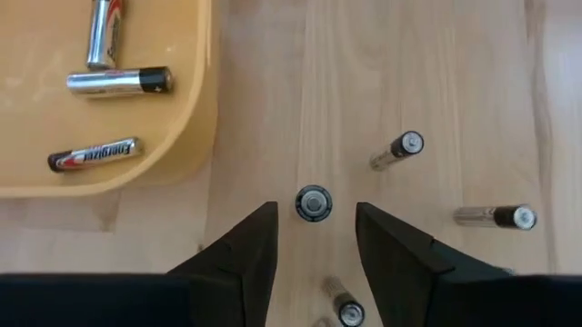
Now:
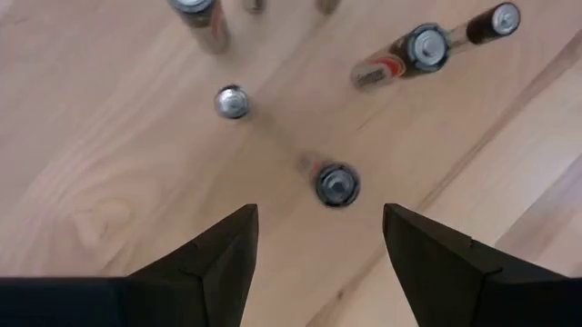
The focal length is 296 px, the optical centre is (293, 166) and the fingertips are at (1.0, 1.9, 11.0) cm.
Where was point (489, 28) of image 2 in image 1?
[511, 219]
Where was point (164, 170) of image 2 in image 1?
out of view
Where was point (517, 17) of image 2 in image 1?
[534, 219]
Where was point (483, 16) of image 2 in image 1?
[505, 210]
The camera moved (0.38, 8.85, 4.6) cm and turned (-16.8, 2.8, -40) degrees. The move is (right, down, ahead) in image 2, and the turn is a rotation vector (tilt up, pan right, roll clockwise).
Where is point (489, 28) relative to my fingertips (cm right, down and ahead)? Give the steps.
Match in image 1: (511, 219)
Lens distortion: small
With the camera's turn undone = (511, 219) rotated by (16.8, -2.8, 40) degrees = (428, 249)
Shift in y = 249 - 28 = 221 px
Pixels from centre = 249 - 166 = 83 px
Depth = (focal length · move down - pixels from centre · move ahead) / shift = (296 · 8.85 - 83 · 4.6) / 221 = (2619.6 - 381.8) / 221 = 2237.8 / 221 = 10.1 cm
Right of the camera = (x - centre x) · depth / focal length = (489 - 293) · 10.1 / 296 = 6.7 cm
Down from the camera = (y - centre y) · depth / focal length = (28 - 166) · 10.1 / 296 = -4.7 cm
From the fingertips = (right, down, depth) - fingertips = (6.7, -4.7, 10.1) - (1.0, 1.9, 11.0) = (5.7, -6.6, -0.9) cm
Between the fingers? no
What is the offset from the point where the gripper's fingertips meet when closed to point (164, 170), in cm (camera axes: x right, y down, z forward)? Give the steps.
Match in image 1: out of view, so can't triangulate
Estimated depth ≈ 12.9 cm
Right of the camera = (x - centre x) · depth / focal length = (164 - 293) · 12.9 / 296 = -5.6 cm
Down from the camera = (y - centre y) · depth / focal length = (170 - 166) · 12.9 / 296 = 0.2 cm
From the fingertips = (right, down, depth) - fingertips = (-5.6, 0.2, 12.9) - (1.0, 1.9, 11.0) = (-6.6, -1.7, 1.9) cm
Between the fingers? no
